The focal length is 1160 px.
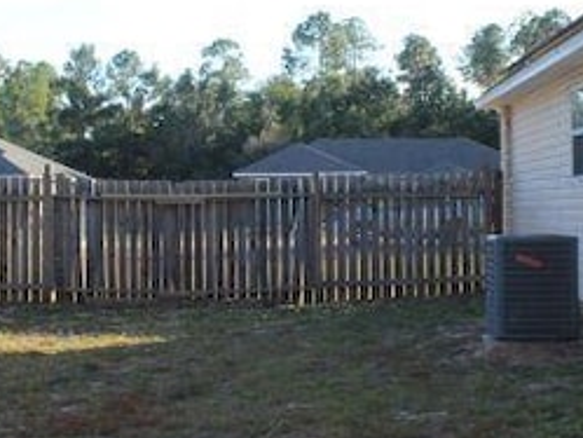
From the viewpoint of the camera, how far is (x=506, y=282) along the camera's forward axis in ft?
32.3

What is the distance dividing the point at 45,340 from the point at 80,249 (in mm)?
3582

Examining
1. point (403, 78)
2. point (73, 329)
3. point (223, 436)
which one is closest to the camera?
point (223, 436)

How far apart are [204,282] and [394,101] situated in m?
49.5

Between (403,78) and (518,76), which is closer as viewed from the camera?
(518,76)

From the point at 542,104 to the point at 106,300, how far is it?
20.4 feet

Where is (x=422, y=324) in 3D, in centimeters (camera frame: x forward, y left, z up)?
(1255, -140, -112)

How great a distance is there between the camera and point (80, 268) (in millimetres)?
15488

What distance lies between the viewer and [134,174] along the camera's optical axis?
58.8 metres

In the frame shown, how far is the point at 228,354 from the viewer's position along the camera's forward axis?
1075 centimetres

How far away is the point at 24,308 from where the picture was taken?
15023 millimetres

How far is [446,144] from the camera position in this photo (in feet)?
152

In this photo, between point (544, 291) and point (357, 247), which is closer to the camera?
point (544, 291)

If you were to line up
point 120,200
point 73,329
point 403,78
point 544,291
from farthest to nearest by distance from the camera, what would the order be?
point 403,78 → point 120,200 → point 73,329 → point 544,291

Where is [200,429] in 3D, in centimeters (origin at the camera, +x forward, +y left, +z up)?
(751, 59, -134)

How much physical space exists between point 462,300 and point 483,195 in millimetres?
1654

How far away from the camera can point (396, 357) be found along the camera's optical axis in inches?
406

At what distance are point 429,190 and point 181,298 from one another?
11.9 feet

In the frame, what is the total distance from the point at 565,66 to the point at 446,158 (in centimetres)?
3348

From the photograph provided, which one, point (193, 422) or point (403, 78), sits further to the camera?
point (403, 78)

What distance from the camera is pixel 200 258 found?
15487 millimetres

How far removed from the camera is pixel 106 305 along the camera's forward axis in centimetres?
1525

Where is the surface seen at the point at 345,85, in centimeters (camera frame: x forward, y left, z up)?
(6702, -312, 776)
